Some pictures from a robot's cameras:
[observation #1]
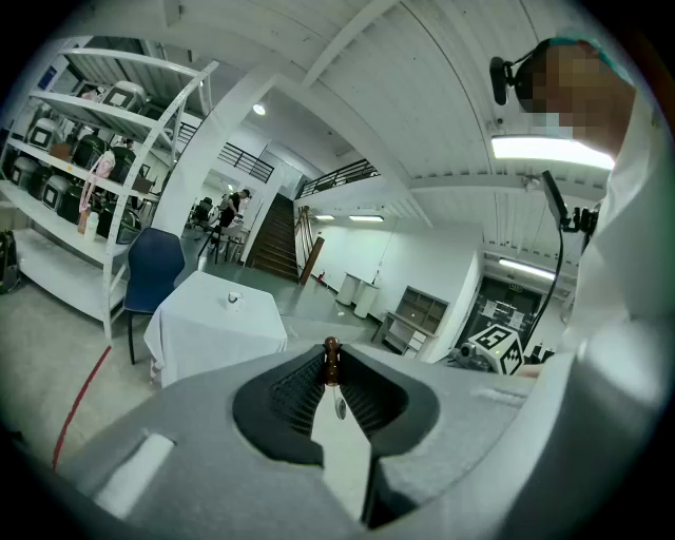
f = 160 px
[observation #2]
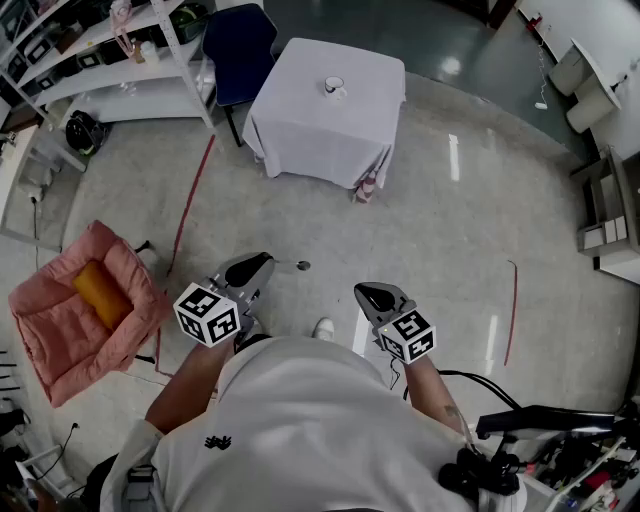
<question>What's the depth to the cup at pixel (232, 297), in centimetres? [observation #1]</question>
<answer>76 cm or so.</answer>
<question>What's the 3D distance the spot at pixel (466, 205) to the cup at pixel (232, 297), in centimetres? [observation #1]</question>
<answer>Around 332 cm, point to point.</answer>
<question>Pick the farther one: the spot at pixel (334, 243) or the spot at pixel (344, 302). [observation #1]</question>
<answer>My answer is the spot at pixel (334, 243).</answer>
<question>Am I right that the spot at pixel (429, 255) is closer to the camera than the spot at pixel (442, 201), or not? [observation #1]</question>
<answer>no</answer>
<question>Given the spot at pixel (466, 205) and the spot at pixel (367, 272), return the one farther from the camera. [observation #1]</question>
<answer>That's the spot at pixel (367, 272).</answer>
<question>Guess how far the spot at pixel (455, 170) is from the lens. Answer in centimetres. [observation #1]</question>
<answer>Somewhere near 168 cm.</answer>
